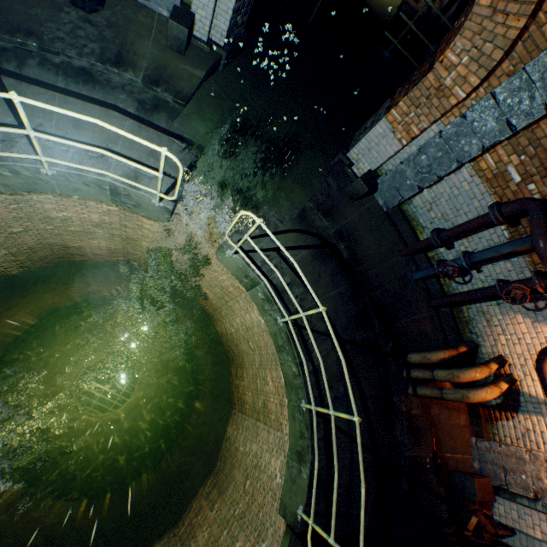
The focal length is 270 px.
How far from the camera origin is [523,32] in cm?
352

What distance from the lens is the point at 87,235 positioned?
21.1ft

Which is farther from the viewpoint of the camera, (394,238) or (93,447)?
(93,447)

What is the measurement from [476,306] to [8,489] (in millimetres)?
15396

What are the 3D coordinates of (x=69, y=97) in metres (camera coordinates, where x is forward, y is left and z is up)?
(4.18, 3.12, 2.70)

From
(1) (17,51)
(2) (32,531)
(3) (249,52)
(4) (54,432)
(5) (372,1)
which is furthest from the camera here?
(4) (54,432)

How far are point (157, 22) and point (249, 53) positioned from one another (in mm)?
2133

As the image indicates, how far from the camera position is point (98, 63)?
4426mm

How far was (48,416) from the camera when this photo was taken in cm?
1130

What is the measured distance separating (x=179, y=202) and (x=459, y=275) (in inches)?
219

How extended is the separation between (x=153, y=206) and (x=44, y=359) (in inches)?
453

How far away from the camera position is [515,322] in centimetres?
476

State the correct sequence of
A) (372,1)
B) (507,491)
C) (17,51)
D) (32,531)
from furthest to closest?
(372,1)
(32,531)
(507,491)
(17,51)

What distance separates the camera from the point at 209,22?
16.1 feet

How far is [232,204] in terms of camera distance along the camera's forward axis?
5277 millimetres

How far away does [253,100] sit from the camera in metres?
6.13

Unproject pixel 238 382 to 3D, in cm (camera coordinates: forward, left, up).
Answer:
(830, 108, -331)

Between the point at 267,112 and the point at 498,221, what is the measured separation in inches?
198

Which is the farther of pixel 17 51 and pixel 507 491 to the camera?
pixel 507 491

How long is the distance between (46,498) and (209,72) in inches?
589

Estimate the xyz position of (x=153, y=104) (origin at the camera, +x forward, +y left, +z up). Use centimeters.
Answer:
(477, 210, 295)

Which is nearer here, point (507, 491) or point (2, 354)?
point (507, 491)

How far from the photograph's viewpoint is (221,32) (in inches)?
202
